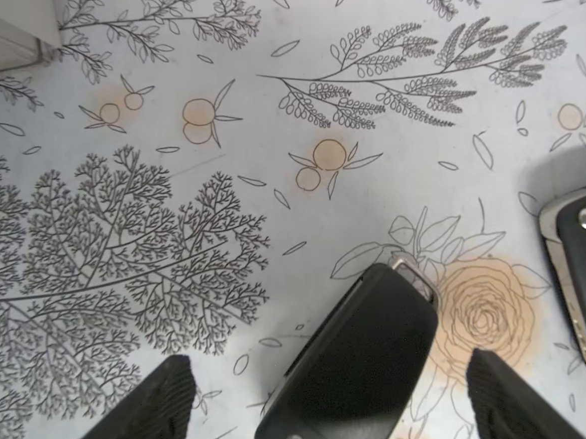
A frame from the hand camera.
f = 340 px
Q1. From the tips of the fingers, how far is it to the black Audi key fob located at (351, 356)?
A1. The gap is 8 millimetres.

